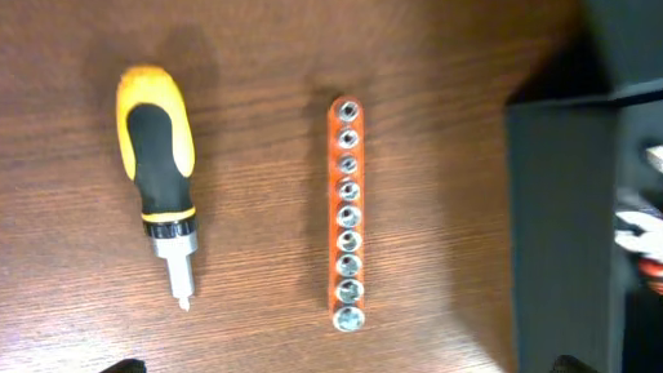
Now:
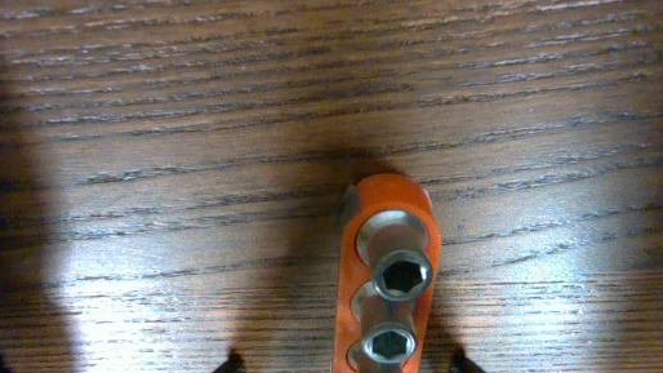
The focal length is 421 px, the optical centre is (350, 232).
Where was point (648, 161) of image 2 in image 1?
[428, 87]
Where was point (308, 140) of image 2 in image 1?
[316, 85]
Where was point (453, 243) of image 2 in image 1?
[370, 123]
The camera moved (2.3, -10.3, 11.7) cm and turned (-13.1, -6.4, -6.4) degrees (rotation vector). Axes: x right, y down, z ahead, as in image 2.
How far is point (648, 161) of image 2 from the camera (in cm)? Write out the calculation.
Match in image 1: (428, 87)
Lens distortion: small
Corrected for the turn = (428, 87) rotated by (13.1, 6.4, 6.4) degrees = (514, -25)
Parallax in y = -25 - 161 = -186 px
Pixels from centre = -25 - 232 = -257 px
Depth = (focal length × move down - pixels from centre × move ahead) / parallax = (421 × (-10.3) - (-257) × 11.7) / (-186) = (-4336.3 - (-3006.9)) / (-186) = -1329.4 / (-186) = 7.1 cm
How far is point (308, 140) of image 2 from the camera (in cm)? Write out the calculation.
Match in image 1: (316, 85)
Lens distortion: small
Corrected for the turn = (316, 85) rotated by (13.1, 6.4, 6.4) degrees = (386, -35)
Parallax in y = -35 - 140 = -175 px
Pixels from centre = -35 - 232 = -267 px
Depth = (focal length × move down - pixels from centre × move ahead) / parallax = (421 × (-10.3) - (-267) × 11.7) / (-175) = (-4336.3 - (-3123.9)) / (-175) = -1212.4 / (-175) = 6.9 cm
